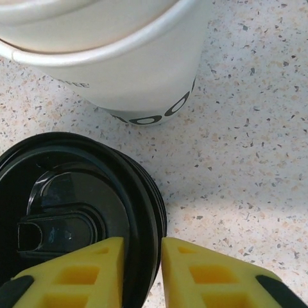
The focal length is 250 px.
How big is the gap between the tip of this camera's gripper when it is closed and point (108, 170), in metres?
0.032

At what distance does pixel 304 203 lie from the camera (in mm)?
150

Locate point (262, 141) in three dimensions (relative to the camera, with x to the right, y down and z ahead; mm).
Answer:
(67, -8, 159)

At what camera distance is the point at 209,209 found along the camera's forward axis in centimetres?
15.7

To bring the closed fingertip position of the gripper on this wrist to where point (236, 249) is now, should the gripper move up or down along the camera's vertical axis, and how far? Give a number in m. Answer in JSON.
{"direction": "down", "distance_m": 0.021}

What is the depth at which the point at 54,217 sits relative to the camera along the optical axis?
121 millimetres

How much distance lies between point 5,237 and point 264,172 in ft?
0.481

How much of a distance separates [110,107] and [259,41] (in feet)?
0.381

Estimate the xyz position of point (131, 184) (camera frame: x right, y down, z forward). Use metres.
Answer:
(-0.009, 0.012, 0.096)

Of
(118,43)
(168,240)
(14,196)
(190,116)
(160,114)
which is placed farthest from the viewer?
(190,116)

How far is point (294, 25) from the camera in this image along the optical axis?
0.168 meters

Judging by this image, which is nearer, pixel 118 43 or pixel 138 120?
pixel 118 43

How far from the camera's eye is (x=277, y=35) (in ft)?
0.555

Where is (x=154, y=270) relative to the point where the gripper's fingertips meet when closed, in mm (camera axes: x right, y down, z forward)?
(5, 8, 1)

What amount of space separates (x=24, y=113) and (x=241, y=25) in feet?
0.562

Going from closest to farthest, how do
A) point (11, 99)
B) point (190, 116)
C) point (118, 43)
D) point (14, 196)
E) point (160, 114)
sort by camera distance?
point (118, 43)
point (14, 196)
point (160, 114)
point (190, 116)
point (11, 99)

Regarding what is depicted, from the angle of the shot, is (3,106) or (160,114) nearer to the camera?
(160,114)

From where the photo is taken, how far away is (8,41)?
0.065 meters

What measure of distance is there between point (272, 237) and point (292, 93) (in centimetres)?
8.9

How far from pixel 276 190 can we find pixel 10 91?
0.679 ft

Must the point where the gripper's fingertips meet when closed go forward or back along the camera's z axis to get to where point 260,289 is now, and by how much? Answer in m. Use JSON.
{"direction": "back", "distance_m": 0.034}

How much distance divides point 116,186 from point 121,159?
1.2 cm

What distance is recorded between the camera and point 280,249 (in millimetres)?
147

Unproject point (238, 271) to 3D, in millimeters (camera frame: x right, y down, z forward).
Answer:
(22, 31, 66)

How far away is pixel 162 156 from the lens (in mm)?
167

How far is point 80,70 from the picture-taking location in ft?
0.235

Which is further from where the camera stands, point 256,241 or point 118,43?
point 256,241
